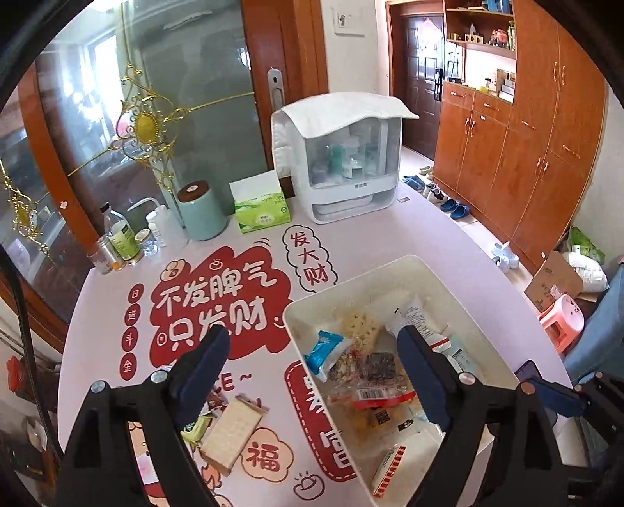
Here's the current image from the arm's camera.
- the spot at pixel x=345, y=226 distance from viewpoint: 58 cm
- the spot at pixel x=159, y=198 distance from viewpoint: 57 cm
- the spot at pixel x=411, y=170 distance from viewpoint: 227 cm
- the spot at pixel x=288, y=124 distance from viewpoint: 47 cm
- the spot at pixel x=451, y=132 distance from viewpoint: 156 cm
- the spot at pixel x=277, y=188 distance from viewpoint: 58 cm
